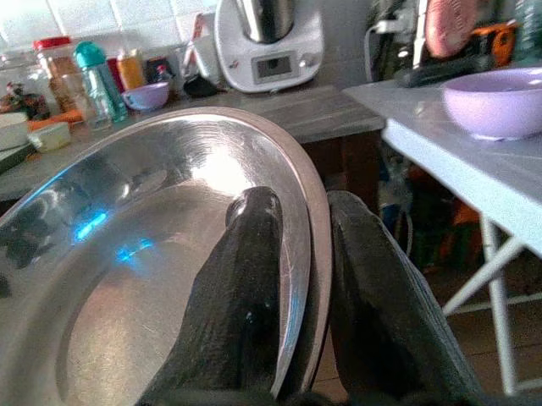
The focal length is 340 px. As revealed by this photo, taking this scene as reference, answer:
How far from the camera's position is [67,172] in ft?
0.592

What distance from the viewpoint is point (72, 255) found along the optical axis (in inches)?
6.95

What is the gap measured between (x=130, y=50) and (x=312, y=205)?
1.163 m

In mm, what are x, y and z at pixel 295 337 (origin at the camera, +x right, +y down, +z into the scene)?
(5, 27, 68)

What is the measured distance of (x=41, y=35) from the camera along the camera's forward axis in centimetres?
104.2

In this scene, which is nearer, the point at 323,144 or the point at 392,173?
the point at 323,144

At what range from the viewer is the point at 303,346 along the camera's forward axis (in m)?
0.068

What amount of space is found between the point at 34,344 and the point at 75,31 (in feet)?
3.828

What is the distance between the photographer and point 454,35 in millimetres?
736

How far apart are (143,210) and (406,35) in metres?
0.885

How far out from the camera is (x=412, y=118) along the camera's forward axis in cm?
51.5

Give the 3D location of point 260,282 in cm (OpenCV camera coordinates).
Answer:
(-0.2, 1.6, 6.4)

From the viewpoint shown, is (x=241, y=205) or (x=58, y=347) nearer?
(x=241, y=205)

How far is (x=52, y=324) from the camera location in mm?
157

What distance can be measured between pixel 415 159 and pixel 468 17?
1.679 ft

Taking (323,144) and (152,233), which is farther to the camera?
(323,144)

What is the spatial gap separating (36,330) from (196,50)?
99.8cm

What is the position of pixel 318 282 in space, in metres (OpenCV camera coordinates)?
(0.010, 0.018, 0.074)

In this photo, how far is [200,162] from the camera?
0.164 metres

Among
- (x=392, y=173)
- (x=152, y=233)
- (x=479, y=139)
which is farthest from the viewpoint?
(x=392, y=173)

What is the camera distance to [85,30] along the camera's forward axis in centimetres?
103.7

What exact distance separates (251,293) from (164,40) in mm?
1156

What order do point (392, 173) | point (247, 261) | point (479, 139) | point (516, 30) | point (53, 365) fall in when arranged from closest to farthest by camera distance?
point (247, 261)
point (53, 365)
point (479, 139)
point (516, 30)
point (392, 173)
